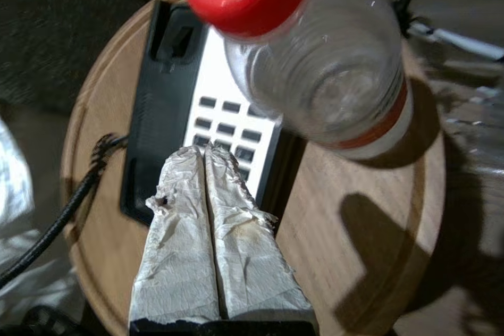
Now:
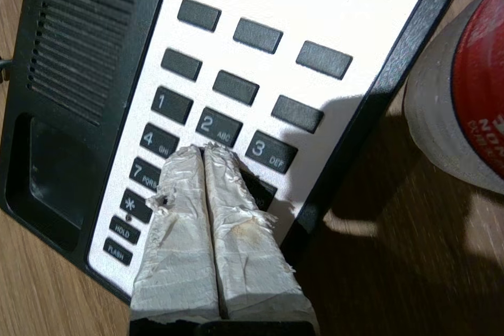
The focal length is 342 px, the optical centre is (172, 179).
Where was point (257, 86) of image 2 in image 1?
[234, 127]
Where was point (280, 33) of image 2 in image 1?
[240, 104]
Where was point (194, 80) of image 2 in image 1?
[209, 129]
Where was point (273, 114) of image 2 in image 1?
[242, 137]
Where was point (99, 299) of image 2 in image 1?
hidden
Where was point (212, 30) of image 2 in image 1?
[213, 107]
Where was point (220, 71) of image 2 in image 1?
[219, 123]
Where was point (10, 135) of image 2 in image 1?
[127, 171]
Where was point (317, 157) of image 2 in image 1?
[263, 152]
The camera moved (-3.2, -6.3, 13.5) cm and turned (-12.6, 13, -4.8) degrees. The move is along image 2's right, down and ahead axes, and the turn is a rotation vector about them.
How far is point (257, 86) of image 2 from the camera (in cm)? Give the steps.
Match in image 1: (234, 127)
Lens distortion: small
Corrected for the turn = (234, 127) rotated by (12.6, -13, 4.8) degrees = (164, 50)
Shift in x = 164 - 257 = -93 px
Pixels from centre = 164 - 172 = -8 px
Depth = (focal length · move right - pixels from centre · move ahead) / shift = (342 · (-3.2) - (-8) · 13.5) / (-93) = (-1094.4 - (-108)) / (-93) = -986.4 / (-93) = 10.6 cm
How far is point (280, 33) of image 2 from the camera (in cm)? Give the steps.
Match in image 1: (240, 104)
Lens distortion: small
Corrected for the turn = (240, 104) rotated by (12.6, -13, 4.8) degrees = (173, 25)
Shift in x = 173 - 280 = -107 px
Pixels from centre = 173 - 172 = 1 px
Depth = (focal length · move right - pixels from centre · move ahead) / shift = (342 · (-3.2) - 1 · 13.5) / (-107) = (-1094.4 - 13.5) / (-107) = -1107.9 / (-107) = 10.4 cm
